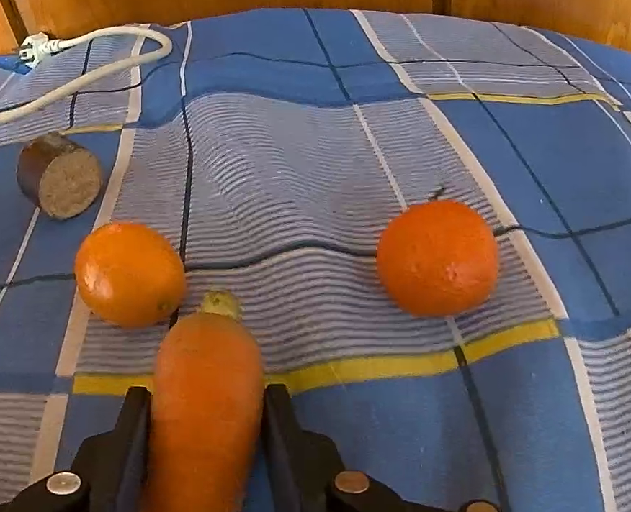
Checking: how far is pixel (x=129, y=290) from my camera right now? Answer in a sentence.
The depth of pixel (x=129, y=290) is 127 mm.
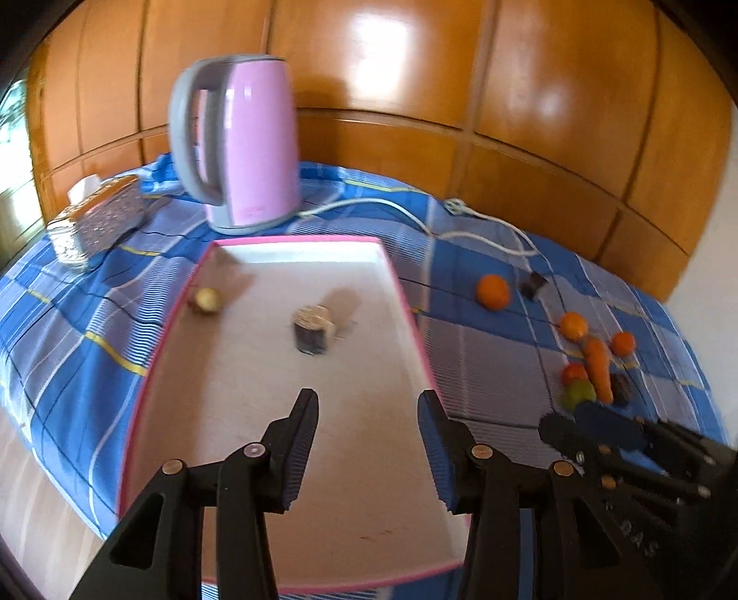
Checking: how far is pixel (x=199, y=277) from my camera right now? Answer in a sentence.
The depth of pixel (x=199, y=277) is 238 mm.
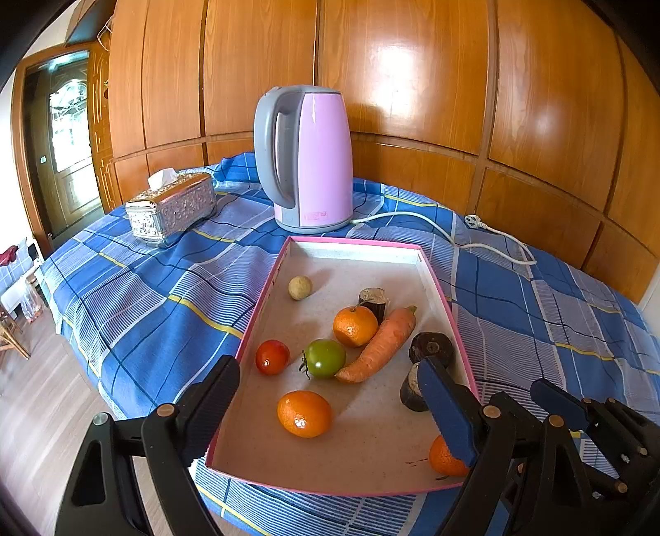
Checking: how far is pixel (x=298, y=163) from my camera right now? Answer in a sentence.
The depth of pixel (x=298, y=163) is 342 mm.
